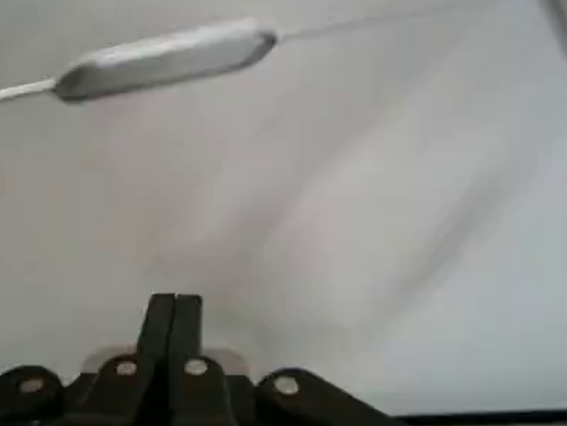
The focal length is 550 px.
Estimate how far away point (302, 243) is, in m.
0.18
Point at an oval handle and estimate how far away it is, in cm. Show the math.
Location: (222, 47)
Edge pixels: (57, 81), (276, 37)
Size in the image = √((276 − 57)² + (81 − 37)²) = 223 px
Physical size ≈ 10.5 cm
Depth = focal length × physical size / size in the image = 550 × 10.5 / 223 = 25.9 cm
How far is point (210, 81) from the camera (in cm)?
22.9
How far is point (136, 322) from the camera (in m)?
0.18
